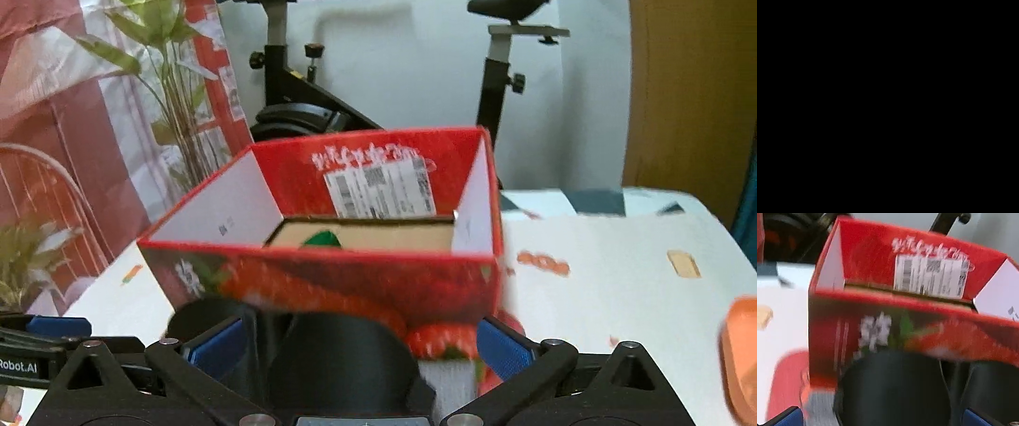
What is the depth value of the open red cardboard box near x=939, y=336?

0.240 metres

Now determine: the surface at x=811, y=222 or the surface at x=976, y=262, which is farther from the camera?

the surface at x=811, y=222

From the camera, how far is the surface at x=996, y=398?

0.234 metres

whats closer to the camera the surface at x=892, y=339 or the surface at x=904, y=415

the surface at x=904, y=415

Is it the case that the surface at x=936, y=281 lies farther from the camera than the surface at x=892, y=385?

yes

